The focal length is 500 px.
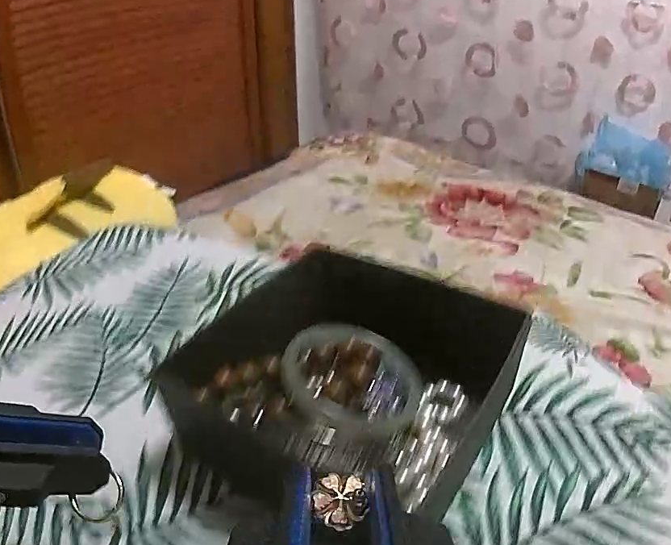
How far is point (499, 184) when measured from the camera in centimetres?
127.9

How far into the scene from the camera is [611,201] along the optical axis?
1.587 metres

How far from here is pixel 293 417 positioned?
0.219m

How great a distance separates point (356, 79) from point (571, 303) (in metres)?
1.677

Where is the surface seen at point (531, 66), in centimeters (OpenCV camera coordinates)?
(76.2, -85.1, 176.1)

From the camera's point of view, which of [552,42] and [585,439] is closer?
[585,439]

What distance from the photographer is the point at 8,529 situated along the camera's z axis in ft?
0.602

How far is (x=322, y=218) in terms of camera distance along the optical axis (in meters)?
1.077

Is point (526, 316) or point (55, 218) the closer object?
point (526, 316)

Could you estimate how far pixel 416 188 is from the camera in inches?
49.13

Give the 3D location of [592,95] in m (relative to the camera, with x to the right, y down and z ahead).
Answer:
(0.989, -0.736, 1.686)

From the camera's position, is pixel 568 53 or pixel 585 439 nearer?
pixel 585 439

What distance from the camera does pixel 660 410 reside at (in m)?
0.232

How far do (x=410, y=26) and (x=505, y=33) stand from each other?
403 mm

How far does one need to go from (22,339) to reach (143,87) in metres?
0.857

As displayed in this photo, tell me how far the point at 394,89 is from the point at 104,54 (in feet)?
4.795

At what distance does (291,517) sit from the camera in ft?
0.303

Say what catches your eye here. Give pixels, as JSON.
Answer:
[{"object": "flower-shaped charm", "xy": [339, 500]}]
